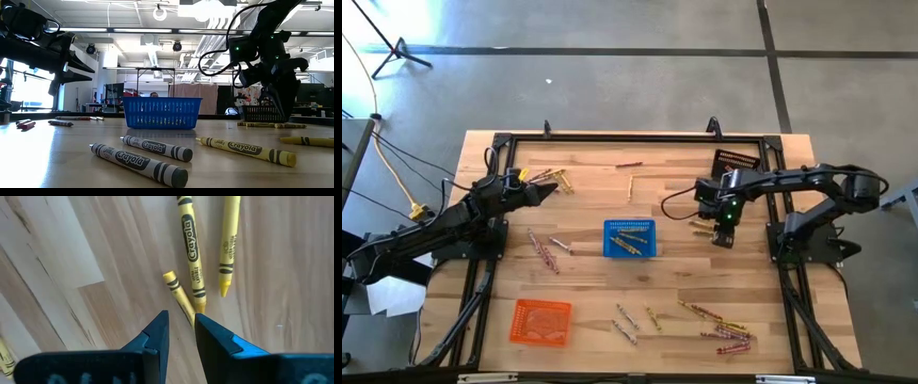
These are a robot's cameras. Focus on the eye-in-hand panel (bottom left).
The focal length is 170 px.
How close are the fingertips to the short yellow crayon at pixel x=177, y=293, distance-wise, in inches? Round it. 1 inch.
